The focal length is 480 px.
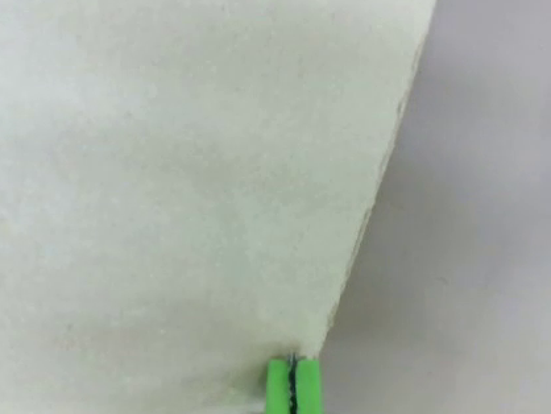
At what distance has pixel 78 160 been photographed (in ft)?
0.333

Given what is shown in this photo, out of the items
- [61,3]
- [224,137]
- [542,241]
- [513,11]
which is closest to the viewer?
[61,3]

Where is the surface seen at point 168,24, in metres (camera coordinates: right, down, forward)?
(-0.024, -0.042, 0.099)

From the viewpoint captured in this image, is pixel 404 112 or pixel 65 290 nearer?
pixel 65 290

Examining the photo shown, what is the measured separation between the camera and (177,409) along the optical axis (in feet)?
0.428

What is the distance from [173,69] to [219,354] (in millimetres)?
78

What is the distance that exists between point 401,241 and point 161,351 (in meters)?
0.109

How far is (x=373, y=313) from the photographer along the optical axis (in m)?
0.196

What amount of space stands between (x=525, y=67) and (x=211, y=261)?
148 millimetres

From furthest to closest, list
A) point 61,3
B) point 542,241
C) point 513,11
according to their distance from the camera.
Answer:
point 542,241 > point 513,11 > point 61,3

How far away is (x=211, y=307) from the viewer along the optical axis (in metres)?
0.124

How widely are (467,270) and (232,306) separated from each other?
11.4 centimetres

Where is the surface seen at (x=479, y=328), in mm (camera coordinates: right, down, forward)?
(93, 54, 196)

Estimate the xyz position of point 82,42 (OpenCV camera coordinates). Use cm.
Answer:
(-4.2, -3.7, 9.4)

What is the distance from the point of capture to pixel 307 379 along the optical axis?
12.4 centimetres

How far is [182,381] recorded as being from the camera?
0.128 m

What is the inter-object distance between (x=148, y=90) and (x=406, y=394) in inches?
7.04

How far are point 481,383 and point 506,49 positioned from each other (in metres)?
0.153

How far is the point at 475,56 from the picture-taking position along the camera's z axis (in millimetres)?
170

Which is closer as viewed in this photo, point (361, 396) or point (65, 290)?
point (65, 290)

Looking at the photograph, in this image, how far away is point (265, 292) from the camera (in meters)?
0.127

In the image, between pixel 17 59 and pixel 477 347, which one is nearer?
pixel 17 59

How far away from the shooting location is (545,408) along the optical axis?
0.203 metres
